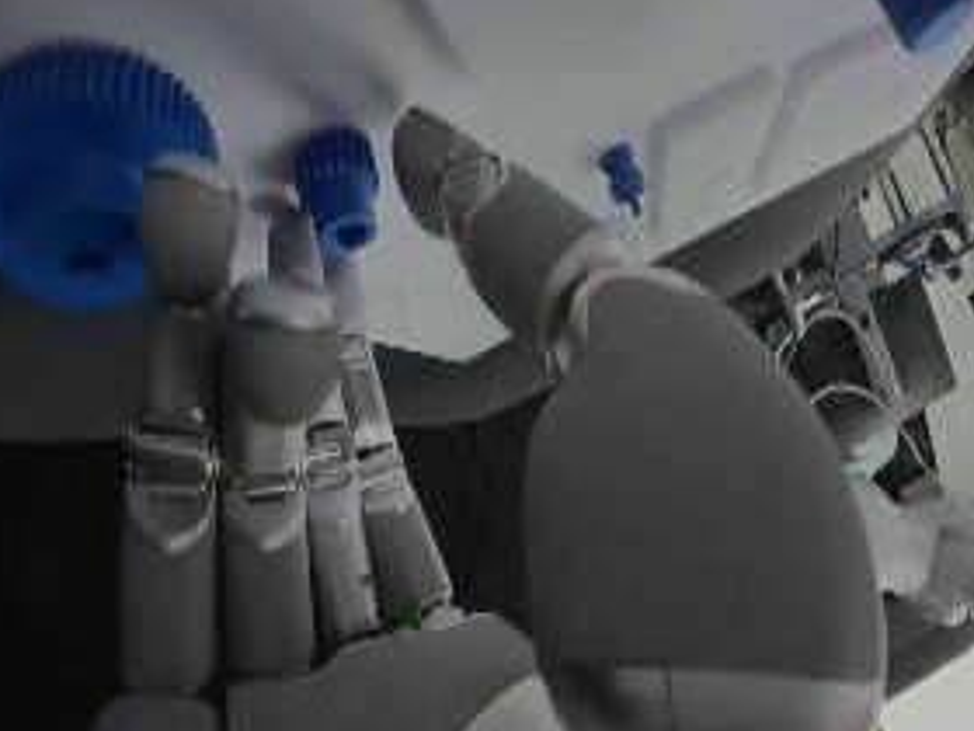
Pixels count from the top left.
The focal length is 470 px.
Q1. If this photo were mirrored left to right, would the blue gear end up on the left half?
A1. no

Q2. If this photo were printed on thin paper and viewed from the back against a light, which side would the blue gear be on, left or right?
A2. right

